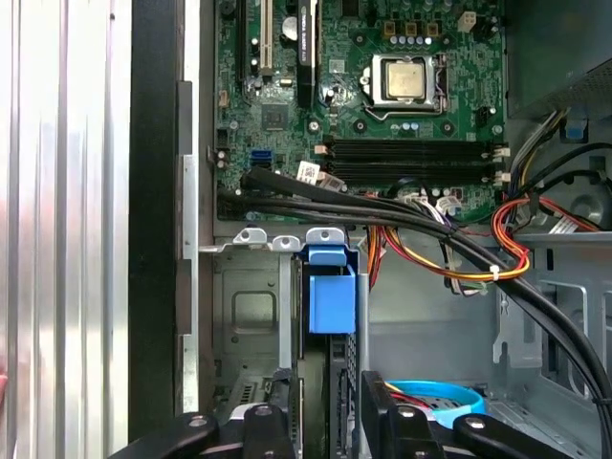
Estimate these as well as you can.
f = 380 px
### If I'm looking through this camera, how far away is the disk at pixel column 333, row 299?
[a] 54 cm [b] 30 cm [c] 10 cm [d] 17 cm
d

### Depth estimate for pixel column 238, row 429, please.
[a] 10 cm [b] 3 cm [c] 6 cm
a

### depth of pixel column 259, row 128
[a] 22 cm [b] 45 cm [c] 31 cm [d] 64 cm
c

